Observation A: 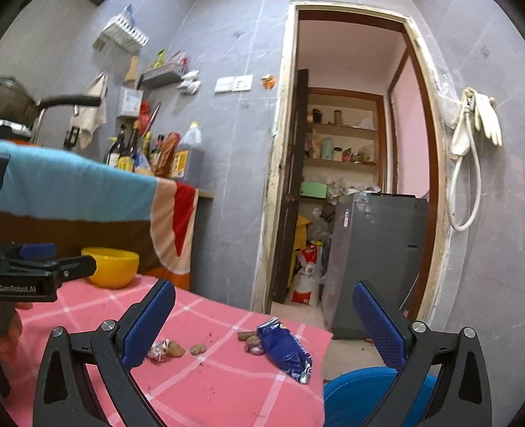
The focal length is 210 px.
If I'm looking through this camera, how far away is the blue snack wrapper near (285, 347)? Roughly 22 centimetres
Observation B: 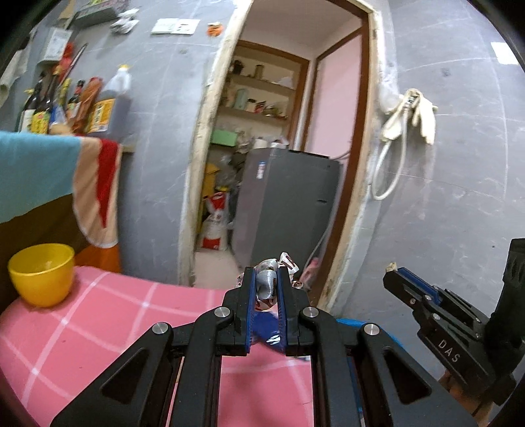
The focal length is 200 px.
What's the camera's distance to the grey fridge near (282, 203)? Roughly 114 centimetres
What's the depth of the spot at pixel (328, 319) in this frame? Roughly 7 centimetres
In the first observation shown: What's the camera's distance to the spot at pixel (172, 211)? Roughly 58 centimetres
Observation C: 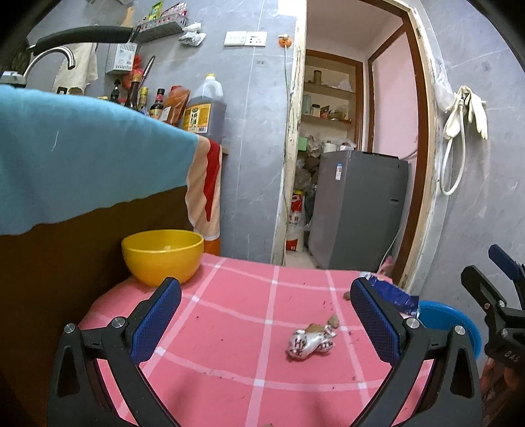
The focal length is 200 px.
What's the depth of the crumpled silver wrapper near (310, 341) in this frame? Roughly 18 centimetres
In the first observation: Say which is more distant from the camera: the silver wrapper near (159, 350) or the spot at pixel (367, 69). The spot at pixel (367, 69)
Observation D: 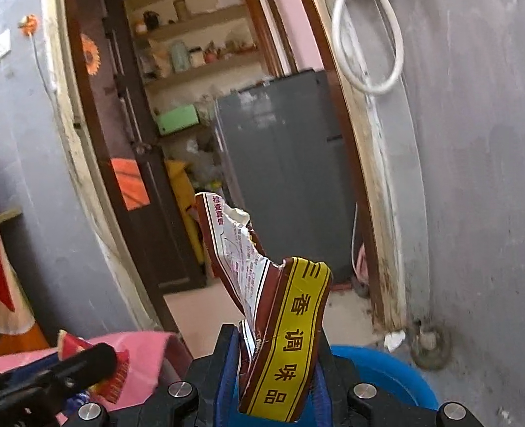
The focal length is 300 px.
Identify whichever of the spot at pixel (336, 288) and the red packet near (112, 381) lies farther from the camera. The spot at pixel (336, 288)
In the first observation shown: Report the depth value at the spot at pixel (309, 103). Roughly 206 centimetres
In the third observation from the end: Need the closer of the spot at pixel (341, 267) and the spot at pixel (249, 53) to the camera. The spot at pixel (341, 267)
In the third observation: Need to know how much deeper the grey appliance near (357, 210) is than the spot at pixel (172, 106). Roughly 58 centimetres
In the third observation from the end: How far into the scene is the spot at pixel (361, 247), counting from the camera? Roughly 90 centimetres
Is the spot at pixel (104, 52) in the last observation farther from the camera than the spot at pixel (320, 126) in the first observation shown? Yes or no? No
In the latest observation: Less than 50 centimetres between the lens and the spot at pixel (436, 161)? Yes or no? No
